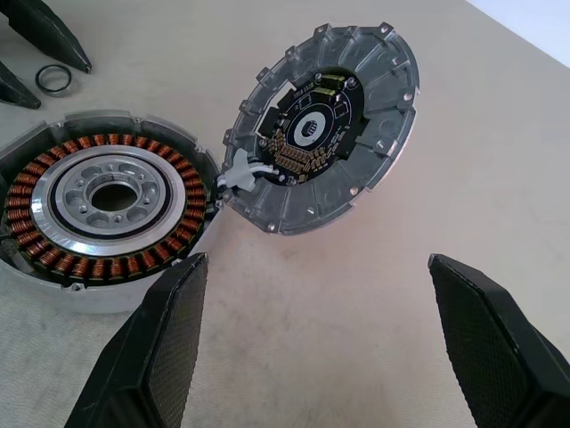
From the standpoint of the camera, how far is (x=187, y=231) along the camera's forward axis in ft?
0.49

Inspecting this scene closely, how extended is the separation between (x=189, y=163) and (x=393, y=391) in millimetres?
139

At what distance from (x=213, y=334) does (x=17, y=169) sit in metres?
0.11

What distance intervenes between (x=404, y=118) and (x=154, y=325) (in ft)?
0.30

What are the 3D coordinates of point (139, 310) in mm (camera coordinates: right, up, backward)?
(-29, -20, -73)

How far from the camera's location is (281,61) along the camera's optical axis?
163 mm

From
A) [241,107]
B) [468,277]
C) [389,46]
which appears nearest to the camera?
[468,277]

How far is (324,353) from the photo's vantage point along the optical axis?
15.5 centimetres

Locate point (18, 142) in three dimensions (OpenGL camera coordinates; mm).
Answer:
(-107, 30, -143)

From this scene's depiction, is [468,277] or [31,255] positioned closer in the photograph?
[468,277]

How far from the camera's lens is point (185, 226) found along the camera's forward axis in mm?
149

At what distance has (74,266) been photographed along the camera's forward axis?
0.13m

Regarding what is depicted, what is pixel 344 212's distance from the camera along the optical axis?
112 mm

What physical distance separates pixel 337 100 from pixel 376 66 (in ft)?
0.06

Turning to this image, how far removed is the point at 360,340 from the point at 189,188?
0.10 m

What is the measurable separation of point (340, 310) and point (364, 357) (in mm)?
23

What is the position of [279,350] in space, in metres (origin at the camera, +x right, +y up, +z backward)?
(0.000, -0.058, -0.151)

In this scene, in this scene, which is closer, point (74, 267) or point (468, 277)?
point (468, 277)

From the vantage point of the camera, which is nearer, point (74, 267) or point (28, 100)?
point (74, 267)

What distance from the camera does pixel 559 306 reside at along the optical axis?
205mm

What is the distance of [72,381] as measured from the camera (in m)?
0.13

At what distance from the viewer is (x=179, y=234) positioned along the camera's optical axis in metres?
0.15

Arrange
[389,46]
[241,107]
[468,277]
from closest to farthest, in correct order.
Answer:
[468,277] < [389,46] < [241,107]
